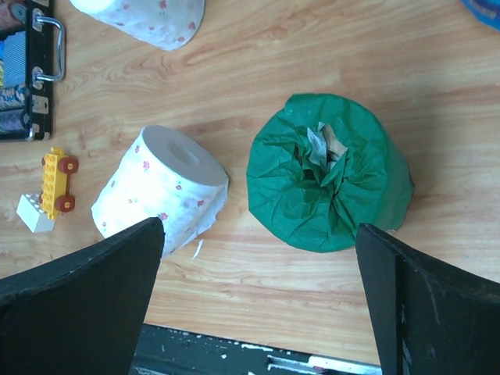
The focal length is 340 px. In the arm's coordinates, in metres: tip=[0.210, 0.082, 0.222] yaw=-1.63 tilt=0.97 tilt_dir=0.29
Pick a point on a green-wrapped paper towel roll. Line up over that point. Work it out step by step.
Green-wrapped paper towel roll: at (331, 183)
Going straight down, the gripper lands at: (322, 212)
Offset right in the image ≈ 0.004 m
Offset up in the image ≈ 0.020 m
Image right, in the arm's axes = (cos(yaw), sin(yaw)) = (cos(-1.63), sin(-1.63)) = (-0.059, -0.998)
Image up, in the arm's axes = (-sin(yaw), cos(yaw)) = (0.998, -0.059)
Move = offset right * image right + offset up * image up = 0.004 * (-0.059, -0.998) + 0.020 * (0.998, -0.059) = (0.020, -0.005) m
Target = tip + move = (0.210, 0.082) + (0.020, -0.005) = (0.230, 0.077) m
Distance to move = sqrt(0.020^2 + (-0.005)^2) = 0.021 m
Lined up before the move (within 0.02 m)? 0.021 >= 0.02, so no
